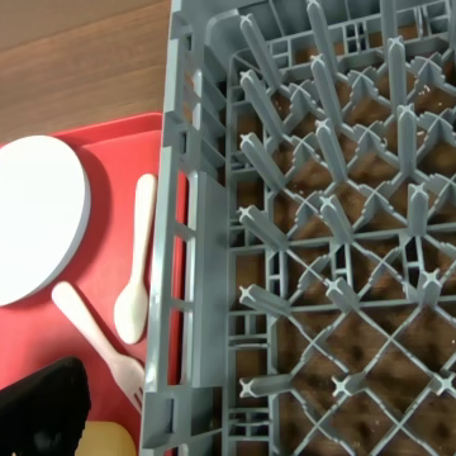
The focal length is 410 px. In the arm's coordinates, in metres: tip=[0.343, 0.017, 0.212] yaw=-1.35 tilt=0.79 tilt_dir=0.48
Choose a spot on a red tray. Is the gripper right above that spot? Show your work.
Red tray: at (18, 336)
Spot straight below the gripper: (362, 372)
Offset right in the image ≈ -0.328 m
Offset up in the image ≈ 0.029 m
Image right, in the arm's axes = (cos(yaw), sin(yaw)) = (cos(-1.35), sin(-1.35)) = (0.219, -0.976)
Image up, in the arm's axes = (-sin(yaw), cos(yaw)) = (0.976, 0.219)
Move = offset right × image right + offset up × image up = -0.328 × (0.219, -0.976) + 0.029 × (0.976, 0.219) = (-0.044, 0.326) m
Goal = tip + move = (0.343, 0.017) + (-0.044, 0.326) = (0.299, 0.343) m
Length of the move = √((-0.044)² + 0.326²) = 0.329 m
Lined up (within 0.02 m)? 0.329 ≥ 0.02, so no
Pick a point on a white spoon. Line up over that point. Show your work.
White spoon: at (133, 298)
Spot straight below the gripper: (362, 372)
Offset right in the image ≈ -0.196 m
Offset up in the image ≈ 0.059 m
Image right, in the arm's axes = (cos(yaw), sin(yaw)) = (cos(-1.35), sin(-1.35)) = (0.219, -0.976)
Image up, in the arm's axes = (-sin(yaw), cos(yaw)) = (0.976, 0.219)
Move = offset right × image right + offset up × image up = -0.196 × (0.219, -0.976) + 0.059 × (0.976, 0.219) = (0.015, 0.204) m
Goal = tip + move = (0.343, 0.017) + (0.015, 0.204) = (0.358, 0.221) m
Length of the move = √(0.015² + 0.204²) = 0.205 m
Lined up before moving (within 0.02 m)? 0.205 ≥ 0.02, so no
